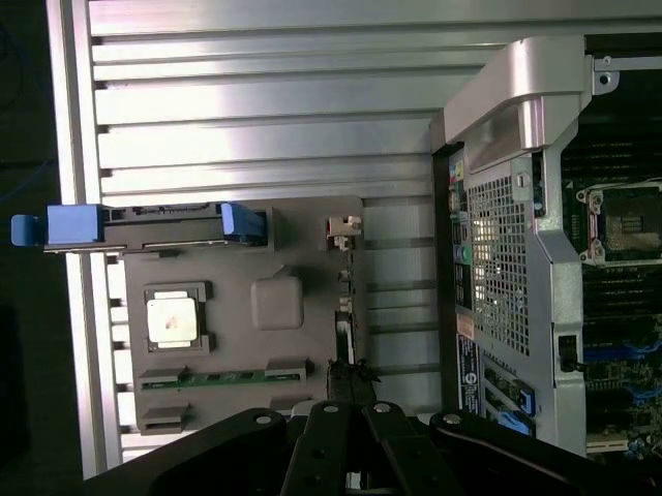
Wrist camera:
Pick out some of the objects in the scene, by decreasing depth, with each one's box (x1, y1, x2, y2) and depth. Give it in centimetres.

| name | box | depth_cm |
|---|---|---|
| green RAM module | [142, 370, 300, 390] | 35.9 |
| CPU processor | [147, 292, 198, 348] | 35.5 |
| blue and black bracket | [496, 410, 536, 437] | 26.5 |
| blue and black bracket | [513, 379, 536, 416] | 24.7 |
| blue and black bracket | [11, 203, 268, 252] | 21.5 |

